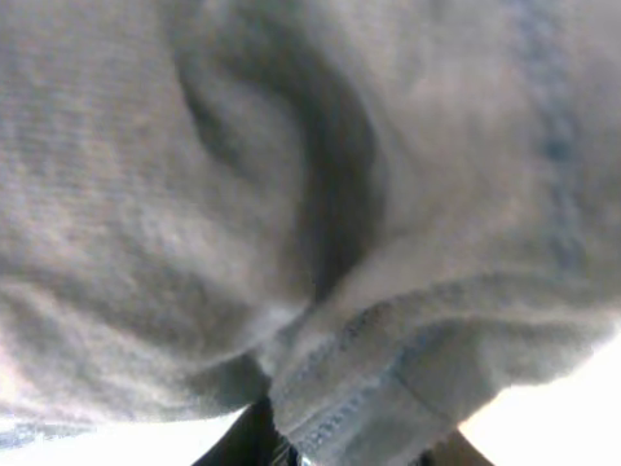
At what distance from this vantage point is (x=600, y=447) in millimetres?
137

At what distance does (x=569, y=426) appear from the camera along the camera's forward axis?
13.3cm

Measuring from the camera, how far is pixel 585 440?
5.37 inches

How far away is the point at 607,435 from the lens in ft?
0.441

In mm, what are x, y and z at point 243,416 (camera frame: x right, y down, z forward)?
(-10, 29, 68)

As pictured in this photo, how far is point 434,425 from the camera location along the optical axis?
63 mm

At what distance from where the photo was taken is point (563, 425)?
0.436 ft

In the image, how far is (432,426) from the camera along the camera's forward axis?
6.3 cm

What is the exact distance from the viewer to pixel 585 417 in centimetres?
13.1

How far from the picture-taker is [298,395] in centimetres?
8.4
